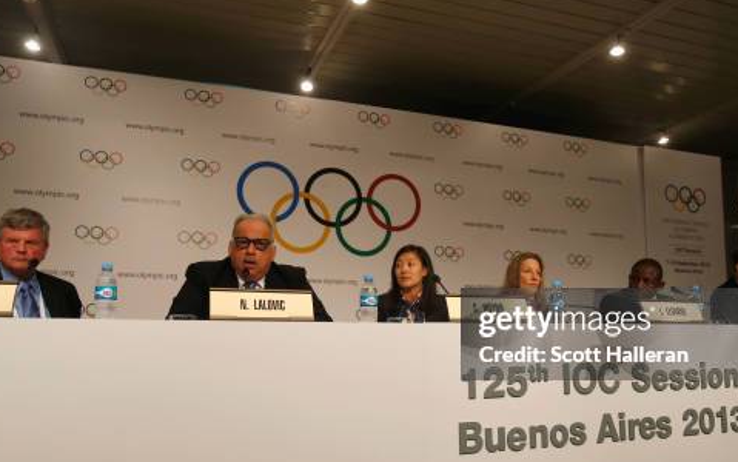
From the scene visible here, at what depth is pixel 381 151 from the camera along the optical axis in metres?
4.36

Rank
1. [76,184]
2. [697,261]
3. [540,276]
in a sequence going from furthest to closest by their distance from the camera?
[697,261], [76,184], [540,276]

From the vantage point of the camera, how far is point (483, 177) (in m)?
4.62

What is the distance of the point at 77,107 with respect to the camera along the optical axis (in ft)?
12.2

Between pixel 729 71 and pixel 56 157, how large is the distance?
4.65 m

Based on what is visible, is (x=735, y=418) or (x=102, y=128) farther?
(x=102, y=128)

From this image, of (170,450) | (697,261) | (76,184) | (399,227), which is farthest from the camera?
(697,261)

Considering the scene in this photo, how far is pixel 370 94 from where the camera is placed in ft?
16.2

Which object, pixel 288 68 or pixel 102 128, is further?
pixel 288 68

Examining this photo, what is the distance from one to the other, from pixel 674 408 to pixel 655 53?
3.33 meters

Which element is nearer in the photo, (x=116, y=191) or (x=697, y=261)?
(x=116, y=191)

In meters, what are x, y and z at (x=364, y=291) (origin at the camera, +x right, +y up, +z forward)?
(-0.02, -0.21, 2.12)

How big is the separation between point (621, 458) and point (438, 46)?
10.4ft

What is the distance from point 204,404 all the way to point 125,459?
18 cm

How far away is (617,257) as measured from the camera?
4.96 m

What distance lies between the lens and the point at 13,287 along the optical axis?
1.37 m

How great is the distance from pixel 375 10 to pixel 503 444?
2.93m

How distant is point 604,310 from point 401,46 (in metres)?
2.82

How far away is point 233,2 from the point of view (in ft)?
11.9

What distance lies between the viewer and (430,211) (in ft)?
14.5

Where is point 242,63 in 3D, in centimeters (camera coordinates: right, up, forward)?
(-90, 119, 438)

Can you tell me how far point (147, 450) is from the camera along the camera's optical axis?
1209 mm

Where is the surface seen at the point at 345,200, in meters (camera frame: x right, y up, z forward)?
(-0.16, 0.21, 4.18)
